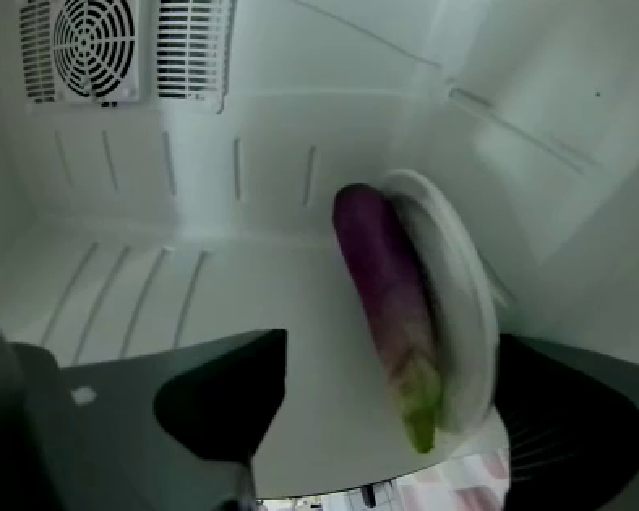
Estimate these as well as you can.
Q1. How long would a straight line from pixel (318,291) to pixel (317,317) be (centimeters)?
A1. 2.5 cm.

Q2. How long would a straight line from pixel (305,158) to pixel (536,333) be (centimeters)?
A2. 19.6 cm.

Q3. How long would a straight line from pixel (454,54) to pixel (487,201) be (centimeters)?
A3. 10.2 cm.

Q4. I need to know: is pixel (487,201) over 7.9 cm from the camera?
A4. Yep.

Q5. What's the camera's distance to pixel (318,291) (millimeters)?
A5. 224 mm.

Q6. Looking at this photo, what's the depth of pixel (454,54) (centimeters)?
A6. 10.7 cm.

